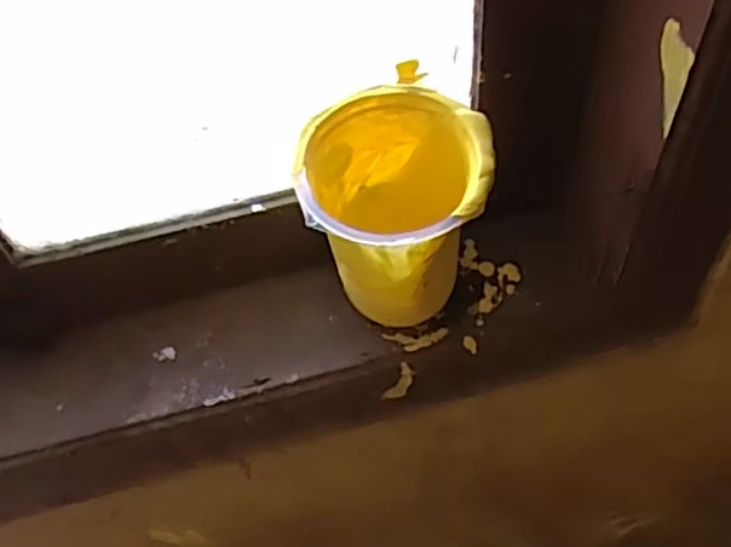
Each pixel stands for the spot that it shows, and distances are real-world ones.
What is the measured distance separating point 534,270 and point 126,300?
0.26 meters

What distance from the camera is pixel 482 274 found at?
0.46 m

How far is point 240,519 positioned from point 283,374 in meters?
0.20

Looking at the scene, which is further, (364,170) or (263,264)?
(263,264)

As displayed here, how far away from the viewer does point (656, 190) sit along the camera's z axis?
1.195 ft

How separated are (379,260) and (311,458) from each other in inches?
7.78

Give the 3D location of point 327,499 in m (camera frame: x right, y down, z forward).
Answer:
(-0.030, 0.175, 0.582)

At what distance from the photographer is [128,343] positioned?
475mm

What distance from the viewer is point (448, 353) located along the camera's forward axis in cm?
43.8

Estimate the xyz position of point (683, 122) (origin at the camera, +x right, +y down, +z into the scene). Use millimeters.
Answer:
(139, -66, 327)

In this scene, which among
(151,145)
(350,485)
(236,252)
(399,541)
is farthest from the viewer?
(399,541)

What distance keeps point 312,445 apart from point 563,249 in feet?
0.66

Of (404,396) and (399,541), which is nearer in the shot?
(404,396)

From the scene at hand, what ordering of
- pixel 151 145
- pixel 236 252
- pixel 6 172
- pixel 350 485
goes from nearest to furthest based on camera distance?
pixel 6 172, pixel 151 145, pixel 236 252, pixel 350 485

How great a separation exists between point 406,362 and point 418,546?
0.41 metres

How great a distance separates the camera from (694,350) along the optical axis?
139.7cm

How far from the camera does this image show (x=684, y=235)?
392mm

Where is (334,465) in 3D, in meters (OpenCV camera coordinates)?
(-0.021, 0.132, 0.518)

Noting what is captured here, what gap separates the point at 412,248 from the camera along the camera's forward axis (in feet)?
1.16

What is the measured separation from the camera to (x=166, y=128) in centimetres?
44.3

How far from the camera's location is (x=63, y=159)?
16.13 inches

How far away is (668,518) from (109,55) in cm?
100.6
